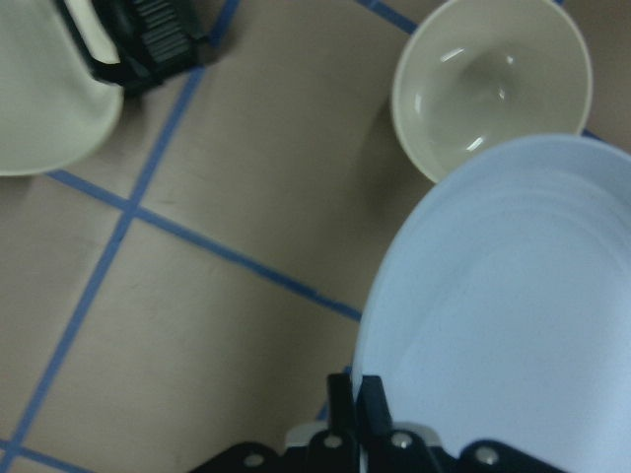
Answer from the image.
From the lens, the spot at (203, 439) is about 17 in away.
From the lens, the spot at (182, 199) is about 15 in away.
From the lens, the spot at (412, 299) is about 8 in away.
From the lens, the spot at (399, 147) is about 16 in away.
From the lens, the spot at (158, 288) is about 16 in away.
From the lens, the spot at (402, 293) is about 7 in away.
